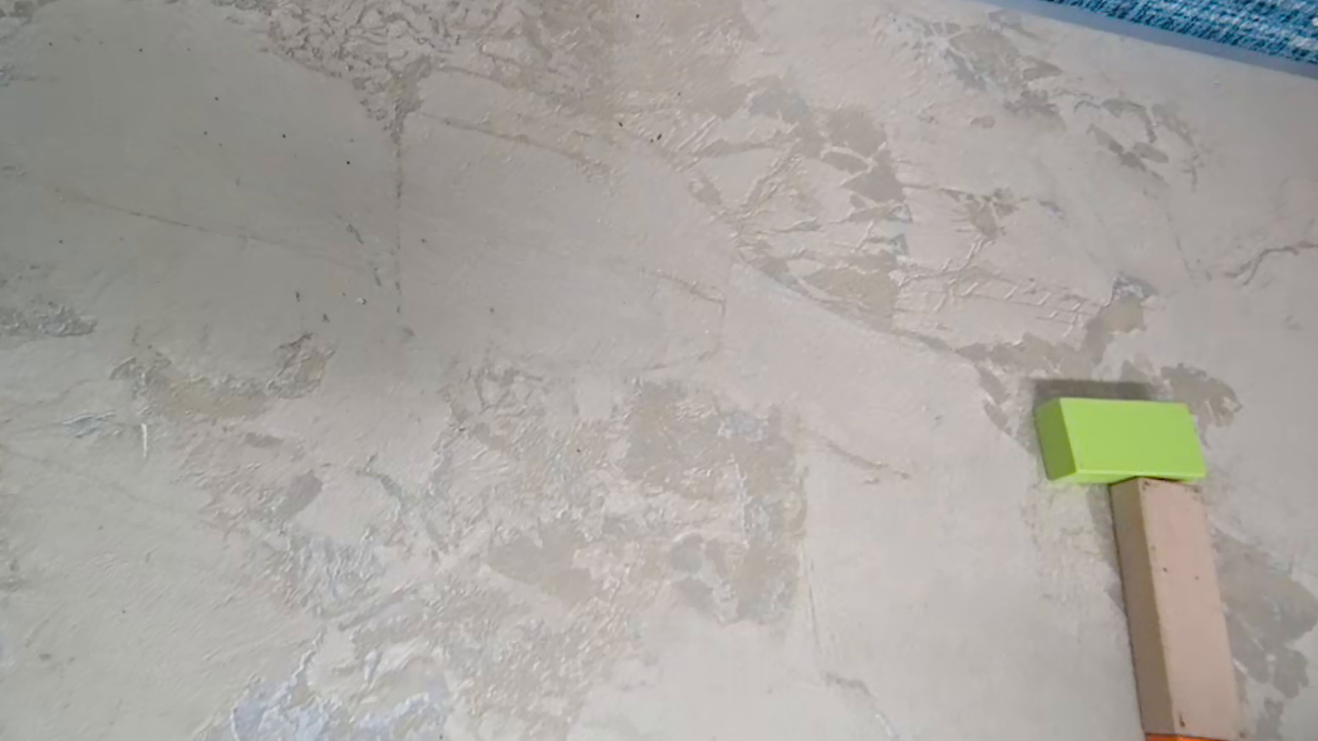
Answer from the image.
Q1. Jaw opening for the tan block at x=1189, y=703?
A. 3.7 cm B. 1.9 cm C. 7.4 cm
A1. A

